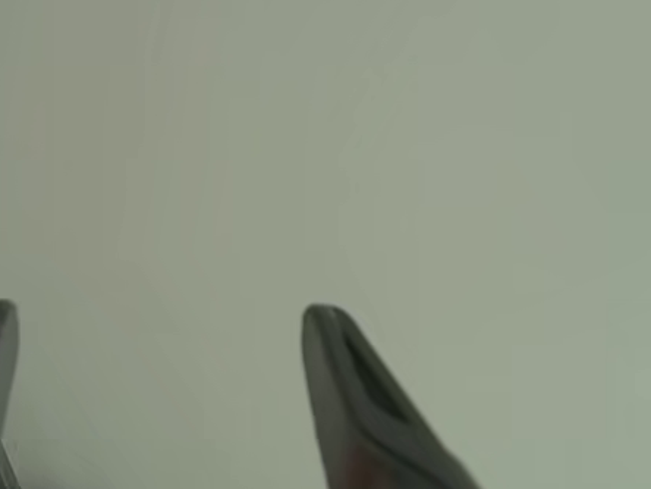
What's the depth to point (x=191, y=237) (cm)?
I'd say 66.9 centimeters.
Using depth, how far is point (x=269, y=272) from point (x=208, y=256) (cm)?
5.9 centimeters or so.
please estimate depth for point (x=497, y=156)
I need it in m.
Roughly 0.626 meters from the viewpoint.
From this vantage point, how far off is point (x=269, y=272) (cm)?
About 69.3 centimeters.
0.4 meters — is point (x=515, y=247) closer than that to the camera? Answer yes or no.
No
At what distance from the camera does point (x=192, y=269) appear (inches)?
About 27.2 inches.
